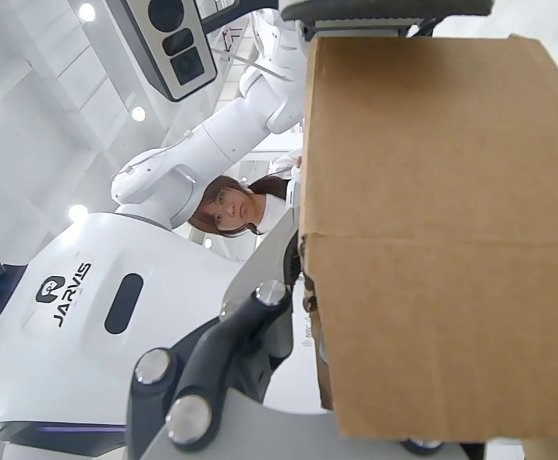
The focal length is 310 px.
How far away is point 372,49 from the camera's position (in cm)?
9.2

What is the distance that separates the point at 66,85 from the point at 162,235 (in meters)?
4.260

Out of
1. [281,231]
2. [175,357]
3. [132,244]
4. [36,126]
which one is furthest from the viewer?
[36,126]

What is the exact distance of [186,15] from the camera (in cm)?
14.8

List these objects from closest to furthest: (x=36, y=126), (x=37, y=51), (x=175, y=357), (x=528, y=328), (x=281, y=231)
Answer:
1. (x=528, y=328)
2. (x=175, y=357)
3. (x=281, y=231)
4. (x=37, y=51)
5. (x=36, y=126)

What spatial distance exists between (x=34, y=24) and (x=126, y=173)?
13.462ft

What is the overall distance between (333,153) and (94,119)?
15.599 feet

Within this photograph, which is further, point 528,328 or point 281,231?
point 281,231

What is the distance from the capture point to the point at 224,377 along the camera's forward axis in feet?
0.227

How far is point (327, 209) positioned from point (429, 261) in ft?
0.075

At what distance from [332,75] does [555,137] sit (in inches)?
2.39

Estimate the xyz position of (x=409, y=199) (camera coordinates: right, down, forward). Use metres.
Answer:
(0.027, -0.007, 0.063)

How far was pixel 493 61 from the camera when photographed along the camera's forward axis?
0.264ft

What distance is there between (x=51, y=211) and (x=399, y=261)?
4586 mm

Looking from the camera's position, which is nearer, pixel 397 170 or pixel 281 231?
pixel 397 170

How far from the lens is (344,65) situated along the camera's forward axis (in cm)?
8.9

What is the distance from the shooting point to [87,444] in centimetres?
36.8

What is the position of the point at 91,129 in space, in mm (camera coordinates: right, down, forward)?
(-2281, -1231, 3959)

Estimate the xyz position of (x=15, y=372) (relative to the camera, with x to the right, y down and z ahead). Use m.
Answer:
(-0.264, 0.143, 0.339)

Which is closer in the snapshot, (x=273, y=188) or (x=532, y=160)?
(x=532, y=160)

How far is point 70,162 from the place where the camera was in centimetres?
407.2

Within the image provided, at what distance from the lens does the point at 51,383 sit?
0.336 meters

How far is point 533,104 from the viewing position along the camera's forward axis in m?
0.069
